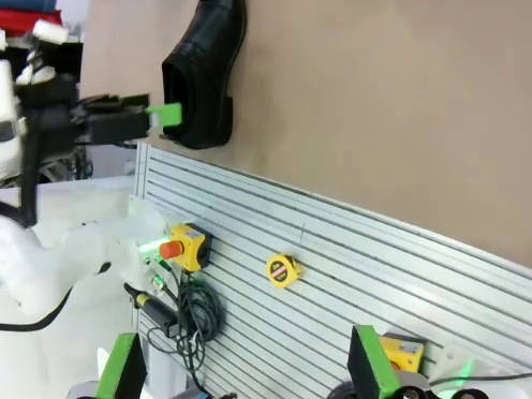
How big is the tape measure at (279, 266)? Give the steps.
Real size ≈ 5.8 cm
Opposite edges: (272, 256), (291, 282)
Size in the image = √((291 − 272)² + (282 − 256)²) = 32 px
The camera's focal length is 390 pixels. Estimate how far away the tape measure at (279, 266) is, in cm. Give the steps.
Distance from the camera = focal length × real size ÷ size in the image = 390 × 5.8 ÷ 32 = 70.7 cm
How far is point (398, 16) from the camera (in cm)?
35.9
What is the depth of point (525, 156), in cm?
30.0
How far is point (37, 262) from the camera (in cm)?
66.9
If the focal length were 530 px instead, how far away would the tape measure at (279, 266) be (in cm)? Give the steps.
Distance from the camera = focal length × real size ÷ size in the image = 530 × 5.8 ÷ 32 = 96.1 cm
